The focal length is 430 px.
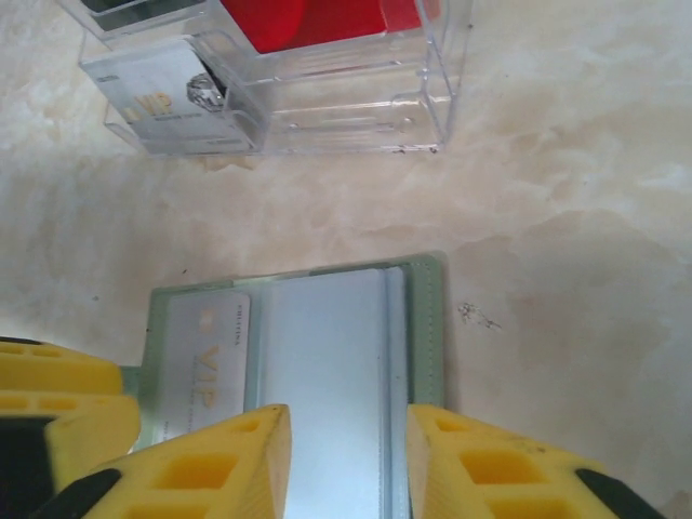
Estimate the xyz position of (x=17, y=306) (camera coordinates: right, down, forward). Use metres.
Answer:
(-0.237, 0.031, 0.304)

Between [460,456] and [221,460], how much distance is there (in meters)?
0.04

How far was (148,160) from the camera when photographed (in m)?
0.27

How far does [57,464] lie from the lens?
118mm

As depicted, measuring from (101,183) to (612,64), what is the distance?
29.8cm

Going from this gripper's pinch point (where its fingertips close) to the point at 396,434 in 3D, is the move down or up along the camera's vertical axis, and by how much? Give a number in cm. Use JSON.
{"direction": "down", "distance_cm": 2.3}

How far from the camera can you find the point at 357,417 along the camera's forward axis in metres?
0.15

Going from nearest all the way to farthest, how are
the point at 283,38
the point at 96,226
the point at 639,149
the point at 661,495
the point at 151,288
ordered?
the point at 661,495 → the point at 639,149 → the point at 283,38 → the point at 151,288 → the point at 96,226

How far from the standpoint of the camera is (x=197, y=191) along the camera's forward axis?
0.24 m

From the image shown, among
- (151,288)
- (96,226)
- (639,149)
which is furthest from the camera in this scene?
(96,226)

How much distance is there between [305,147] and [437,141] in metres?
0.07

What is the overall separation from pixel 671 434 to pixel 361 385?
9.4cm

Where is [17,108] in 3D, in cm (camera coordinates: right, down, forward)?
(-29.9, -14.2, 38.4)

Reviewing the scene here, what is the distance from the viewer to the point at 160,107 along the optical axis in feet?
0.73

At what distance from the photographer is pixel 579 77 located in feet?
0.50

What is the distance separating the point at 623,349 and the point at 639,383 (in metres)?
0.01

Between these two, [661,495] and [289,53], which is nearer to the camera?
[661,495]

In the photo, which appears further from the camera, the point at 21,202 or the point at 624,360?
the point at 21,202

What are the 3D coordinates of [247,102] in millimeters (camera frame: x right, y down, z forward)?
(-49, -80, 208)

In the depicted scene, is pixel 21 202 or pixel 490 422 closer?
pixel 490 422

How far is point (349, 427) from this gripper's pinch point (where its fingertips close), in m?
0.07

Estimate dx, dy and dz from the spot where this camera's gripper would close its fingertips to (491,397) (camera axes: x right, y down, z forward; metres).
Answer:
(0.048, 0.010, 0.049)

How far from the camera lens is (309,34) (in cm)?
17.8

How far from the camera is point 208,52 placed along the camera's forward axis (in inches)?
7.39

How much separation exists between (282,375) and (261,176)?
10.2 cm

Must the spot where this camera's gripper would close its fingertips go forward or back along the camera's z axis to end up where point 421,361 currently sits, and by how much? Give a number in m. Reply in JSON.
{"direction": "forward", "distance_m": 0.058}

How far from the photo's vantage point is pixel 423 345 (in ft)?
0.50
